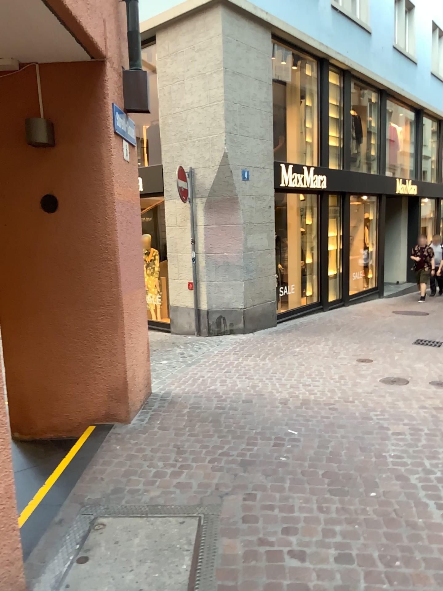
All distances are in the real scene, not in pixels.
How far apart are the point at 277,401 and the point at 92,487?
2020 millimetres

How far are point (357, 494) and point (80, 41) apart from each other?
10.4 feet

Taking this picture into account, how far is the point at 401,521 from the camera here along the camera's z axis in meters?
2.45

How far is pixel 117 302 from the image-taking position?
3893 mm

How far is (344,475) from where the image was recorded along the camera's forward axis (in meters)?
2.96

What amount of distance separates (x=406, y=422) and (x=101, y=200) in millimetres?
2912

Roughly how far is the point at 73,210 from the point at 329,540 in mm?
2746

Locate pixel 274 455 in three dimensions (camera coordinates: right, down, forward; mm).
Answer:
(361, 1107, 3273)

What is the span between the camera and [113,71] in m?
3.78

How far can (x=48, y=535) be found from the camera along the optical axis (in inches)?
93.5

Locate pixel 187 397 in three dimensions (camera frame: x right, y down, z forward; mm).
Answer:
(-315, 1013, 4594)

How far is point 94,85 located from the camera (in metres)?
3.54

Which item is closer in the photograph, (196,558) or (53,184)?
(196,558)

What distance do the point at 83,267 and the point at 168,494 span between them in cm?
179

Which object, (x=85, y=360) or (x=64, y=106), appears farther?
(x=85, y=360)

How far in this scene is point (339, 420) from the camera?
12.9 feet

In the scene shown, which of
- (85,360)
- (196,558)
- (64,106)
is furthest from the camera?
(85,360)

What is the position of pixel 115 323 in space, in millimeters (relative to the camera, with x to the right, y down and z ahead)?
(-831, 270, 3871)

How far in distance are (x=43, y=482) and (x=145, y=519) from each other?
0.68 metres

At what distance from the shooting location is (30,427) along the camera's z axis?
3.89 m

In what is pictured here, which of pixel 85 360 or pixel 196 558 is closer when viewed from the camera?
pixel 196 558

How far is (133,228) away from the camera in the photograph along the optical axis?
4.13 m

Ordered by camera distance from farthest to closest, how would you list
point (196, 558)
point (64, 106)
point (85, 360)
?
1. point (85, 360)
2. point (64, 106)
3. point (196, 558)
